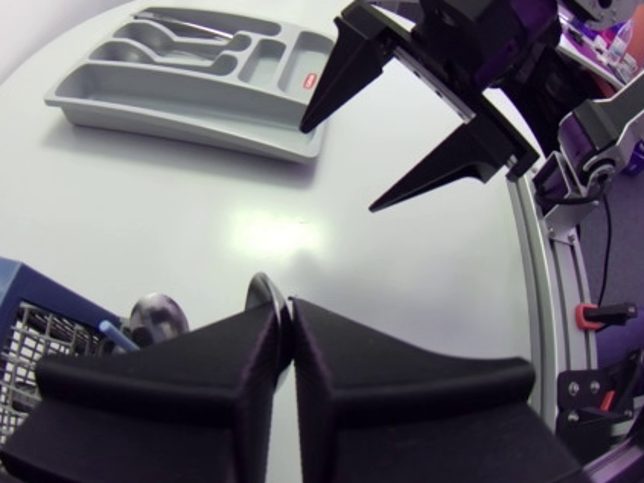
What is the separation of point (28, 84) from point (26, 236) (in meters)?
0.340

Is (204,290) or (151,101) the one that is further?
(151,101)

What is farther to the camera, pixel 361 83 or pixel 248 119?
pixel 248 119

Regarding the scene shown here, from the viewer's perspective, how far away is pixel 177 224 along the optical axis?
31.8 cm

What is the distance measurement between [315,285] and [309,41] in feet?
1.316

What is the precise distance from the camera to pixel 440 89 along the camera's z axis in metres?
0.197

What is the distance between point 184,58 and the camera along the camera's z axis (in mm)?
443

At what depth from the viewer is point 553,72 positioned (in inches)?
55.89

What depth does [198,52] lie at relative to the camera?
17.79 inches

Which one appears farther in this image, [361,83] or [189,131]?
[189,131]

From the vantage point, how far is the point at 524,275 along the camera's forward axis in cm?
36.2

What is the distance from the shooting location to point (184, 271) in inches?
11.67

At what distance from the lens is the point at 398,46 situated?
0.649 ft

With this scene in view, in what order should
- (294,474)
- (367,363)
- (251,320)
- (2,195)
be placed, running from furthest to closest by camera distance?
(2,195)
(294,474)
(251,320)
(367,363)

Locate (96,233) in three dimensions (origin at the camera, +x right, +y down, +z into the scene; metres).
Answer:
(-0.225, -0.004, 0.294)

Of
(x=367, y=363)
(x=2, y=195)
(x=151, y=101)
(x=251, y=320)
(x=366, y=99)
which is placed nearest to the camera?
(x=367, y=363)

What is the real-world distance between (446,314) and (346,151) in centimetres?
21.9

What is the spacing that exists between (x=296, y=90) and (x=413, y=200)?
0.726 ft

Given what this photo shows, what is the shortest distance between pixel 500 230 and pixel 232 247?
0.313 m

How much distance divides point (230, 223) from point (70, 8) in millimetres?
724

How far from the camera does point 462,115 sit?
201mm

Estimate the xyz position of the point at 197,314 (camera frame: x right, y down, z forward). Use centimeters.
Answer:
(-10.6, 6.4, 27.9)

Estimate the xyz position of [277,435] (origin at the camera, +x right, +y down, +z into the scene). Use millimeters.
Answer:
(-31, 155, 243)
